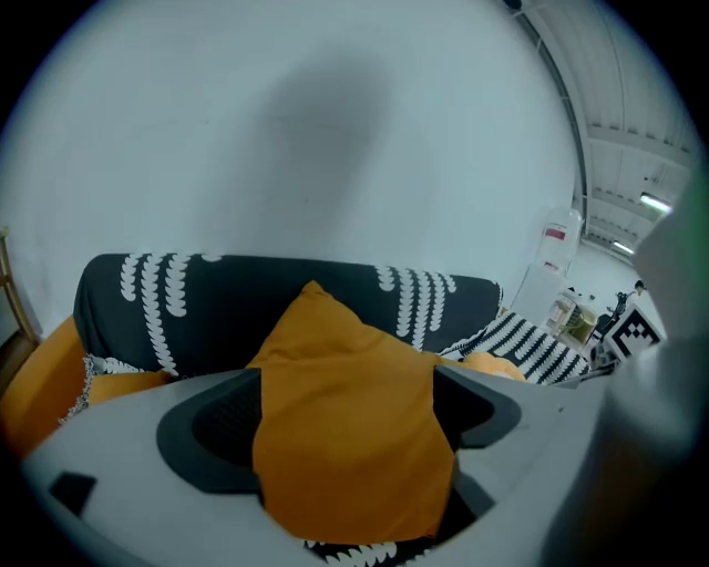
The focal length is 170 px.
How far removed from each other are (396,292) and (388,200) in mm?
226

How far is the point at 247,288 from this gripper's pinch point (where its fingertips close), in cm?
28.0

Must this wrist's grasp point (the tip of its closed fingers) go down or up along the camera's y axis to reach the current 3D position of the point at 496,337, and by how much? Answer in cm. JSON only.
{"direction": "down", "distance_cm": 18.6}

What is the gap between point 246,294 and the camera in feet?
0.941

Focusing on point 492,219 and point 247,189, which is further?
point 492,219

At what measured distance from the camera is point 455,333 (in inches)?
21.28

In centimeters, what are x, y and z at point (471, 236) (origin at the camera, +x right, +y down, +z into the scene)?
(42.3, -17.6, 51.8)

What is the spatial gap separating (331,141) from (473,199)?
48.0cm

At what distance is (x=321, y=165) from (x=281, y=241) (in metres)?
0.178

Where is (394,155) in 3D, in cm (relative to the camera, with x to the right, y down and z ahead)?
(9.4, -30.1, 32.4)

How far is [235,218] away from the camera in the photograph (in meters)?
0.277

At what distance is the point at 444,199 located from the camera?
418 mm

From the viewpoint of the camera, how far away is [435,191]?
39.8 centimetres

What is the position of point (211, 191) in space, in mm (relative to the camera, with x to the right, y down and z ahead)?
(-274, -181, 236)

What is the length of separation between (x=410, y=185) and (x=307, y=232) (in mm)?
277

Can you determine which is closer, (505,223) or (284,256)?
(284,256)

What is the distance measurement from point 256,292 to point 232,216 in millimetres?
161

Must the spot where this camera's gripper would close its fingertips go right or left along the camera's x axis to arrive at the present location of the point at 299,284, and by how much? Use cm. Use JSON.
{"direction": "left", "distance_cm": 11.8}

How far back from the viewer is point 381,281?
396mm

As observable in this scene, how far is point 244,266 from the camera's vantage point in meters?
0.291

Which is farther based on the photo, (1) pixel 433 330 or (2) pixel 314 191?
(1) pixel 433 330

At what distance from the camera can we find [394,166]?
336mm

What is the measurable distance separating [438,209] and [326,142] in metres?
0.341

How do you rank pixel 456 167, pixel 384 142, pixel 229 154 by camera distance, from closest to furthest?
pixel 229 154
pixel 384 142
pixel 456 167

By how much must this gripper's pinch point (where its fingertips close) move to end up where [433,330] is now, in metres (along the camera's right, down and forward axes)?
(0.241, 0.089, 0.374)

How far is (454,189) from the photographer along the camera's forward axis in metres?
0.415

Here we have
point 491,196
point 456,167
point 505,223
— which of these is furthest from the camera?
point 505,223
